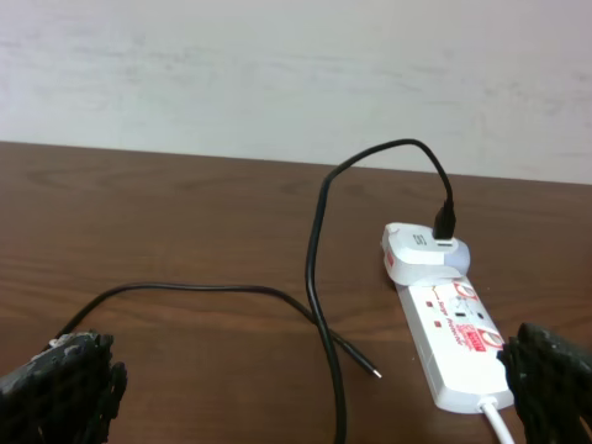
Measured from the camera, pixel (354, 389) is 28 cm away.
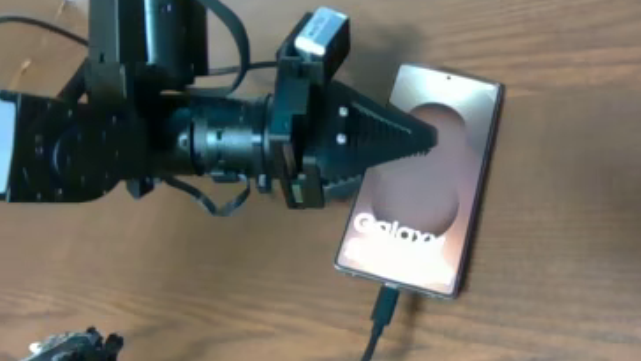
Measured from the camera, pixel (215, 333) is 45 cm away.
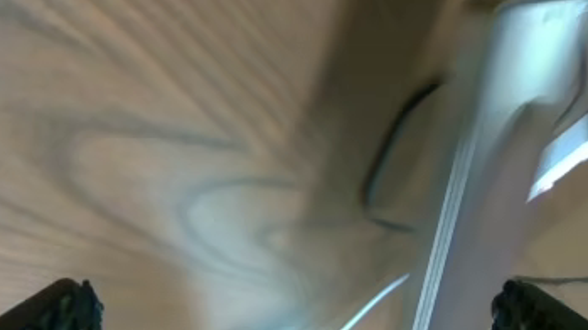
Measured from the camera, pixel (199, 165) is 29 cm away.
